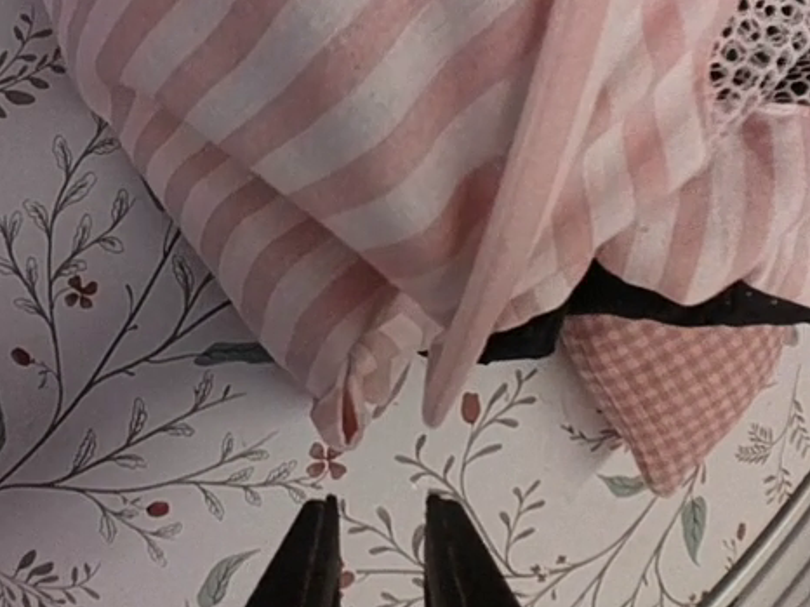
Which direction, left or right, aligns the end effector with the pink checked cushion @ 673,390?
right
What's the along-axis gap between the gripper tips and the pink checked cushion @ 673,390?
approx. 7.2 centimeters
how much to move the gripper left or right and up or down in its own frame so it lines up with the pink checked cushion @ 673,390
9.6 centimeters right, 3.8 centimeters down
